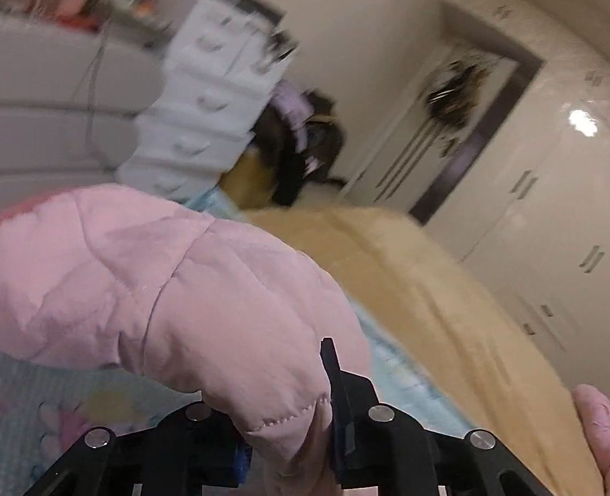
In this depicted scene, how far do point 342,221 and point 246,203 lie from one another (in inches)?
30.69

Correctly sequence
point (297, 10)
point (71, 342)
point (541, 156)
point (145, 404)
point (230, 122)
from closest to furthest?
point (71, 342)
point (145, 404)
point (230, 122)
point (297, 10)
point (541, 156)

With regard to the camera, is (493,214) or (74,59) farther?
(493,214)

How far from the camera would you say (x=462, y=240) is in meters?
2.343

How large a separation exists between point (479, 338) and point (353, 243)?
0.471m

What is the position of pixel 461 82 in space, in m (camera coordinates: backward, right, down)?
(-2.435, 1.372, -1.461)

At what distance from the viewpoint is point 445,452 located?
0.062m

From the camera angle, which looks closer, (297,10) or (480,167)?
(297,10)

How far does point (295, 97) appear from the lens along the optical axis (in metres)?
1.477

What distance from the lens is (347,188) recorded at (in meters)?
3.339

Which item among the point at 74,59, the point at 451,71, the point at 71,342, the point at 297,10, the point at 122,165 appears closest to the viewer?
the point at 71,342

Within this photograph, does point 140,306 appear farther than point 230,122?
No

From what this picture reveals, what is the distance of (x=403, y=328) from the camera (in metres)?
0.591

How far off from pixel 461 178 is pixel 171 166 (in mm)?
2054

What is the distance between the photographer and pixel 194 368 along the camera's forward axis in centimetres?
6.7

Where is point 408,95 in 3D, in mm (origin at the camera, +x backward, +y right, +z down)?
(-2905, 1014, -1491)

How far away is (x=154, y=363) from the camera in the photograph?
70 mm

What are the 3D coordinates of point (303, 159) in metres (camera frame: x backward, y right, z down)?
(-1.568, -0.003, -0.427)

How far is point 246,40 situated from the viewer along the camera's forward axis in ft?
3.295

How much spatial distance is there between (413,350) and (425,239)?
3.078 ft

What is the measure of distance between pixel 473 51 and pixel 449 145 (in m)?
1.054

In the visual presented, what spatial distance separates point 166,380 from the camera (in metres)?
0.072

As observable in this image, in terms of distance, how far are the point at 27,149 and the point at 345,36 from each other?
1900 mm
